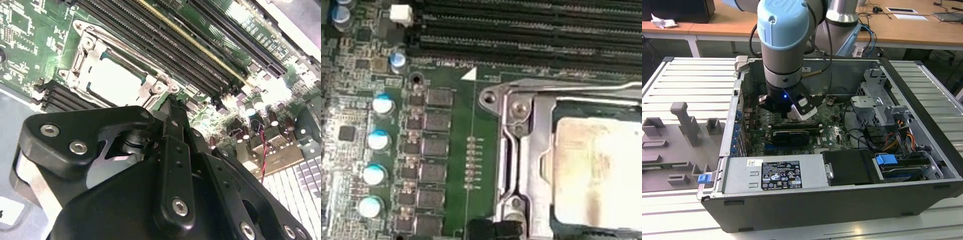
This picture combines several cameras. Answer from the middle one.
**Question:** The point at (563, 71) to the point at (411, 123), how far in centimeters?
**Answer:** 7.0

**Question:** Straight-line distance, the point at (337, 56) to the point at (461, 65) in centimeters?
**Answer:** 5.4

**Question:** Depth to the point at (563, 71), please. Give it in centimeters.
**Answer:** 21.3

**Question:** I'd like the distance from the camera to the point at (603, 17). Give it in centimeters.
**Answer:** 21.8

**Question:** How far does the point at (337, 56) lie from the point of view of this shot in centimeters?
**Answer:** 20.7

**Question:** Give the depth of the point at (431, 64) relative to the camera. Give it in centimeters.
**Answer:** 21.0

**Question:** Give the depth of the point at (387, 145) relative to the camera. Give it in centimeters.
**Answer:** 19.8

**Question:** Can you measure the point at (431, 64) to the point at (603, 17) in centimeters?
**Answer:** 8.1

